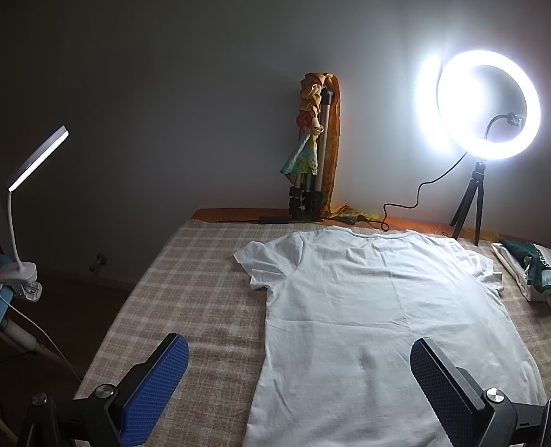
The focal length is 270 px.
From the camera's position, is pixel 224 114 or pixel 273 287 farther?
pixel 224 114

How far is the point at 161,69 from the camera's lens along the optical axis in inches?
21.63

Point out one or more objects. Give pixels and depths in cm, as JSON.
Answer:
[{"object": "white T-shirt", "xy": [364, 329], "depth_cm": 33.8}, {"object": "checked bed cover", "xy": [190, 303], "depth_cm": 38.9}]

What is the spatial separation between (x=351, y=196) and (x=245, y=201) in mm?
267

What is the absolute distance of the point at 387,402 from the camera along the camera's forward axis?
9.31 inches

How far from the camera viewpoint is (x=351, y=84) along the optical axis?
518 mm

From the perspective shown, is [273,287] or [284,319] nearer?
[284,319]

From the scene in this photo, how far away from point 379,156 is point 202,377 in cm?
57.0

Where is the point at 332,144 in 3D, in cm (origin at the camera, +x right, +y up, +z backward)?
(11.9, 17.1, -55.2)

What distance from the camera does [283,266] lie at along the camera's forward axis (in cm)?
46.8

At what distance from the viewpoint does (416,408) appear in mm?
223

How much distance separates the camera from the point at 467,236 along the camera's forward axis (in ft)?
1.849

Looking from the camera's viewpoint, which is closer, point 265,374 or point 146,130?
point 265,374

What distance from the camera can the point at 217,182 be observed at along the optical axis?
676 mm

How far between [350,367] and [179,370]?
0.858ft

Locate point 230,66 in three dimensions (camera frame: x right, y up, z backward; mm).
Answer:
(-109, 364, -535)

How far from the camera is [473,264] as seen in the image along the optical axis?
0.458 metres

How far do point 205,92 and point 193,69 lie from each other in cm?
7.3
